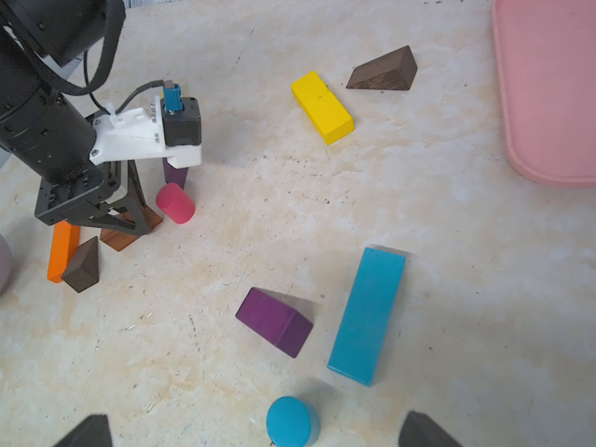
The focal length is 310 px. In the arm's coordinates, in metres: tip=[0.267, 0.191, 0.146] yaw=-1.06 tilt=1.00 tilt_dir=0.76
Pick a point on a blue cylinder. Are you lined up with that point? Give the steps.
Blue cylinder: pixel (293, 424)
Where the gripper would land if it went straight down: (332, 423)
Error right in the image ~ -0.019 m
Error up in the image ~ -0.001 m
Image right, in the arm's axes = (cos(yaw), sin(yaw)) = (cos(-1.06), sin(-1.06)) = (0.489, -0.872)
Image up, in the arm's axes = (-sin(yaw), cos(yaw)) = (0.872, 0.489)
Move = error right * image right + error up * image up = -0.019 * (0.489, -0.872) + (-0.001) * (0.872, 0.489) = (-0.010, 0.016) m
New position = tip + move = (0.267, 0.191) + (-0.010, 0.016) = (0.257, 0.207) m
Distance to move = sqrt((-0.010)**2 + 0.016**2) = 0.019 m
Lined up (within 0.02 m)? 0.019 < 0.02, so yes
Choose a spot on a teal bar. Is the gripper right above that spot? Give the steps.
Teal bar: pixel (366, 315)
Where the gripper would land if it went straight down: (332, 423)
Error right in the image ~ 0.032 m
Error up in the image ~ 0.062 m
Image right, in the arm's axes = (cos(yaw), sin(yaw)) = (cos(-1.06), sin(-1.06)) = (0.489, -0.872)
Image up, in the arm's axes = (-sin(yaw), cos(yaw)) = (0.872, 0.489)
Move = error right * image right + error up * image up = 0.032 * (0.489, -0.872) + 0.062 * (0.872, 0.489) = (0.070, 0.002) m
New position = tip + move = (0.267, 0.191) + (0.070, 0.002) = (0.337, 0.193) m
Distance to move = sqrt(0.070**2 + 0.002**2) = 0.070 m
Lined up (within 0.02 m)? 0.070 >= 0.02, so no
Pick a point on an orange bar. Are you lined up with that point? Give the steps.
Orange bar: pixel (61, 249)
Where the gripper would land if it went straight down: (332, 423)
Error right in the image ~ -0.304 m
Error up in the image ~ 0.169 m
Image right, in the arm's axes = (cos(yaw), sin(yaw)) = (cos(-1.06), sin(-1.06)) = (0.489, -0.872)
Image up, in the arm's axes = (-sin(yaw), cos(yaw)) = (0.872, 0.489)
Move = error right * image right + error up * image up = -0.304 * (0.489, -0.872) + 0.169 * (0.872, 0.489) = (-0.001, 0.348) m
New position = tip + move = (0.267, 0.191) + (-0.001, 0.348) = (0.266, 0.539) m
Distance to move = sqrt((-0.001)**2 + 0.348**2) = 0.348 m
Lined up (within 0.02 m)? 0.348 >= 0.02, so no
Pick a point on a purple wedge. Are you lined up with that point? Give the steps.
Purple wedge: pixel (273, 321)
Where the gripper would land if it went straight down: (332, 423)
Error right in the image ~ -0.035 m
Error up in the image ~ 0.063 m
Image right, in the arm's axes = (cos(yaw), sin(yaw)) = (cos(-1.06), sin(-1.06)) = (0.489, -0.872)
Image up, in the arm's axes = (-sin(yaw), cos(yaw)) = (0.872, 0.489)
Move = error right * image right + error up * image up = -0.035 * (0.489, -0.872) + 0.063 * (0.872, 0.489) = (0.038, 0.061) m
New position = tip + move = (0.267, 0.191) + (0.038, 0.061) = (0.305, 0.252) m
Distance to move = sqrt(0.038**2 + 0.061**2) = 0.072 m
Lined up (within 0.02 m)? 0.072 >= 0.02, so no
